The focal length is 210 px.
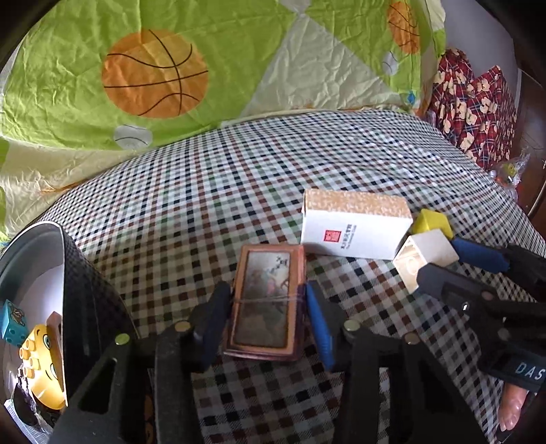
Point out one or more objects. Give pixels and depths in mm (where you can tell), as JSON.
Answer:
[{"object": "white carton", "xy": [355, 226], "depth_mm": 127}, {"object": "dark bin", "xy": [81, 290]}, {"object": "brown box", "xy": [267, 302], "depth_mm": 113}, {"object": "green quilt", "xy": [154, 68]}, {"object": "blue block", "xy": [13, 322]}, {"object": "checked bed", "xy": [204, 191], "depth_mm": 213}]

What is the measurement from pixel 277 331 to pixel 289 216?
0.342 ft

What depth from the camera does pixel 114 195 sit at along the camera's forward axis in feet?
0.744

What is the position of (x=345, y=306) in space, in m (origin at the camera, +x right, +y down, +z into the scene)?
(0.051, 0.047, 0.124)

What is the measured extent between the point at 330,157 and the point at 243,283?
0.201 meters

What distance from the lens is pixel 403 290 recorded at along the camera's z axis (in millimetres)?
126

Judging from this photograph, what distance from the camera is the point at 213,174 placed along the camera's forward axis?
0.233 metres

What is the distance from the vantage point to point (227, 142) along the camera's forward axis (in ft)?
0.918

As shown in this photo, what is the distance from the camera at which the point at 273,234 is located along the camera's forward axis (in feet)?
0.553

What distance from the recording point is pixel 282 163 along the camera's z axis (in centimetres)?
23.8

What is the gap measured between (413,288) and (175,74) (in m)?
0.369

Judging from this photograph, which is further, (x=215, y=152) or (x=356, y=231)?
(x=215, y=152)

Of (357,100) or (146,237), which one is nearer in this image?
(146,237)

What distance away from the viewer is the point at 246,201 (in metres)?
0.197

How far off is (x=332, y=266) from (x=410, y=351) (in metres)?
0.092

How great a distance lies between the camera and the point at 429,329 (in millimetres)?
102

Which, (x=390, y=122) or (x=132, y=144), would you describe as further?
(x=390, y=122)

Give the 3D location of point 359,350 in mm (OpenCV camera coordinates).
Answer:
(33, 42, 62)
